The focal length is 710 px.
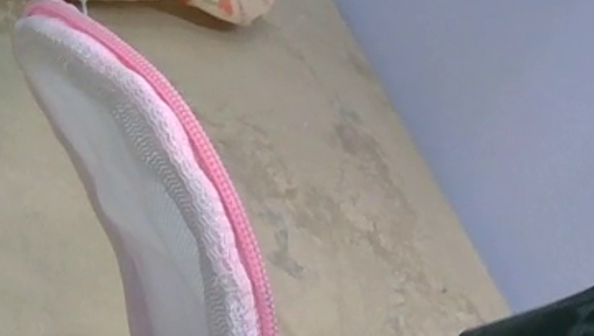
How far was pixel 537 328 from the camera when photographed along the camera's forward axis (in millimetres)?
246

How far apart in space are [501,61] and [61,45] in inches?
29.30

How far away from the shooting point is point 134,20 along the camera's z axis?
0.526 metres

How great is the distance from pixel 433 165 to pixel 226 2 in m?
0.357

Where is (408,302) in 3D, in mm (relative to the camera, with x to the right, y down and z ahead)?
(91, 109, 565)

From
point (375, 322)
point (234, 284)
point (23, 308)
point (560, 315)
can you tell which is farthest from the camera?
point (375, 322)

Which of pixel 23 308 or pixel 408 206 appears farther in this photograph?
pixel 408 206

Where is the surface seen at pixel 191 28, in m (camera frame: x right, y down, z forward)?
(-0.084, -0.110, 0.586)

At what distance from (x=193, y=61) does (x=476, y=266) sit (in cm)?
37.0

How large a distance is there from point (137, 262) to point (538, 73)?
0.720 m

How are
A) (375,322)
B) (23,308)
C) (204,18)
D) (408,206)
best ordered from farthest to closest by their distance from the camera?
(408,206), (204,18), (375,322), (23,308)

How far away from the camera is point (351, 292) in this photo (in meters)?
0.509

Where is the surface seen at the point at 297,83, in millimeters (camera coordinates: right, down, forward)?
(0, -78, 682)

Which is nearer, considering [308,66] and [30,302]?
[30,302]

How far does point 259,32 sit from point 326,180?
0.179 metres

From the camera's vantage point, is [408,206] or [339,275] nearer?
[339,275]

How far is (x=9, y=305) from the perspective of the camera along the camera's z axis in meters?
0.292

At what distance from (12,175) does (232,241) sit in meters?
0.257

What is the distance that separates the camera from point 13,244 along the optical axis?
0.315 m

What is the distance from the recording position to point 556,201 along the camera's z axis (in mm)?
744

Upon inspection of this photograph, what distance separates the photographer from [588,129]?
0.741 metres

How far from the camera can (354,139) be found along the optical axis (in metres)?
0.698

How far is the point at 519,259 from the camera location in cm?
75.4
